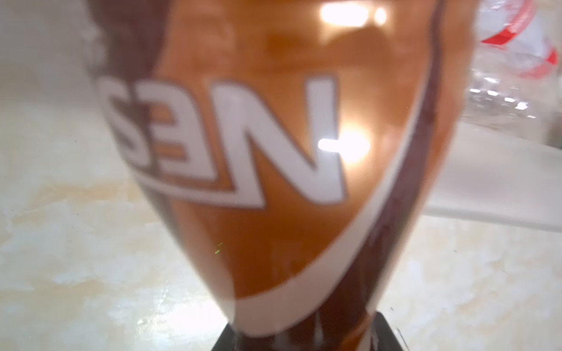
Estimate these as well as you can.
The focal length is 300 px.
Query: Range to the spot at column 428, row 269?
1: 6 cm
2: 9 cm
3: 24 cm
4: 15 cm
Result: 3
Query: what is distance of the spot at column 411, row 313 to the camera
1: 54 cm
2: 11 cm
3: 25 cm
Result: 3
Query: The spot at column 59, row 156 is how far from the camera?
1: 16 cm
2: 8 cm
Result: 1
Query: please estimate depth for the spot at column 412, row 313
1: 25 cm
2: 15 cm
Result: 1
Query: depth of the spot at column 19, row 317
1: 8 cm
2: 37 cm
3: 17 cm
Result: 3
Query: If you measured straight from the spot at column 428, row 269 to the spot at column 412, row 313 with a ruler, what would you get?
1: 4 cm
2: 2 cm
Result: 1
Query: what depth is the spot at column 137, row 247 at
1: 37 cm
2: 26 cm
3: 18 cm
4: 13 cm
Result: 3
